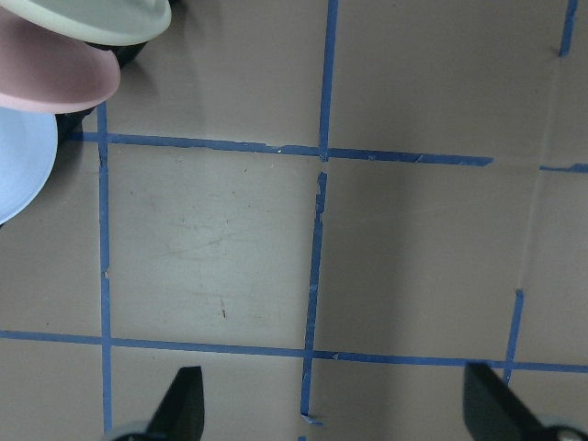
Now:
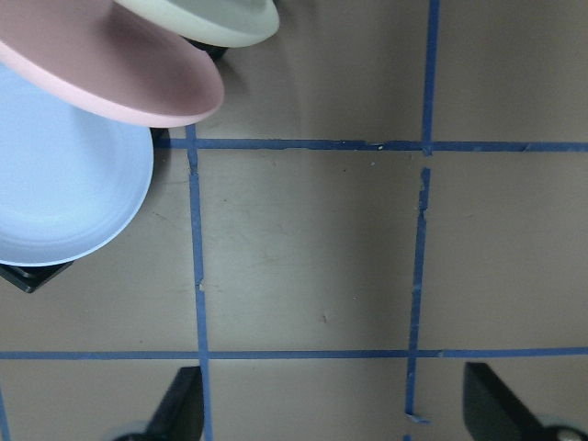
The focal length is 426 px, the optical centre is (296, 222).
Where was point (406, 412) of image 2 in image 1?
[301, 412]
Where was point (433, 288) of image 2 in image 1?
[329, 290]
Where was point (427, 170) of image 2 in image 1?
[324, 175]
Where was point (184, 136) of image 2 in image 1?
[96, 130]
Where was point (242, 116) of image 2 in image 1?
[150, 114]
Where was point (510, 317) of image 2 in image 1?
[404, 324]
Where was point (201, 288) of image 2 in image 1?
[107, 275]
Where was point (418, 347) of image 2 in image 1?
[314, 348]
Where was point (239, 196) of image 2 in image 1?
[145, 189]
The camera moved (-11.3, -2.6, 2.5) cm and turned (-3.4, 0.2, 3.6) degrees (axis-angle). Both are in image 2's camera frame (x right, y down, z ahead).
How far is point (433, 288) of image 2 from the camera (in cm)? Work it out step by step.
In image 1: (329, 290)
Lens distortion: small
With the camera's turn undone = (329, 290) rotated by (3.4, -0.2, -3.6) degrees = (331, 262)
Disparity in x = 331 - 433 = -102 px
Pixels from centre = 331 - 296 = 35 px
Depth = (focal length * move right - pixels from centre * move ahead) / disparity = (426 * (-11.3) - 35 * 2.5) / (-102) = (-4813.8 - 87.5) / (-102) = -4901.3 / (-102) = 48.1 cm
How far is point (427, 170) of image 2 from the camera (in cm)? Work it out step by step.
In image 1: (324, 175)
Lens distortion: small
With the camera's turn undone = (324, 175) rotated by (3.4, -0.2, -3.6) degrees = (319, 148)
Disparity in x = 319 - 427 = -108 px
Pixels from centre = 319 - 296 = 23 px
Depth = (focal length * move right - pixels from centre * move ahead) / disparity = (426 * (-11.3) - 23 * 2.5) / (-108) = (-4813.8 - 57.5) / (-108) = -4871.3 / (-108) = 45.1 cm
